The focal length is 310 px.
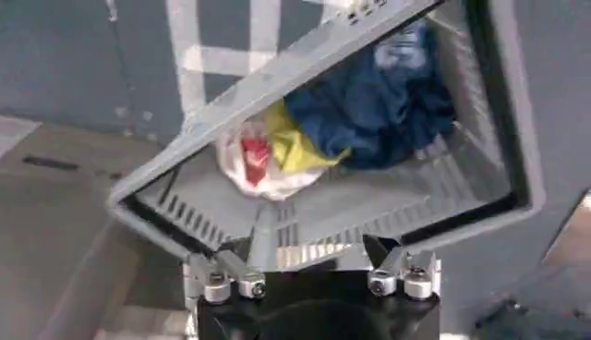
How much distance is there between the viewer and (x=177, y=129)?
0.399 meters

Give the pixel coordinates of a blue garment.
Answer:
[379,103]
